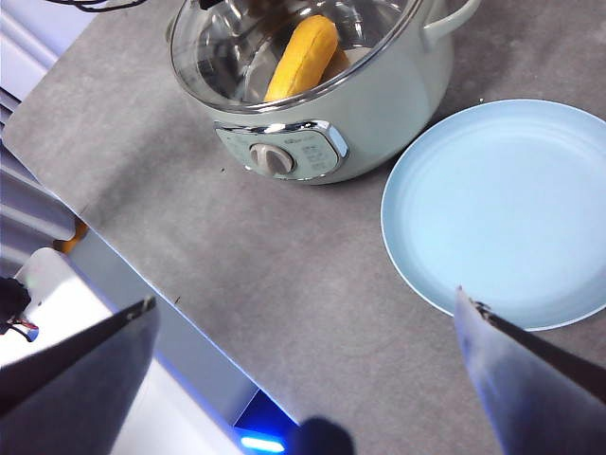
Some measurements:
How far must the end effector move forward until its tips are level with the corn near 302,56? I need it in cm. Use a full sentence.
The corn near 302,56 lies ahead of the gripper tips, along the gripper axis, by 32.4 cm.

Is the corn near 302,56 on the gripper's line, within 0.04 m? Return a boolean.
false

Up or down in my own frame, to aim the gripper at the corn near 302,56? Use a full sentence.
In the gripper's own frame, pointing straight at the corn near 302,56 requires the gripper to move up.

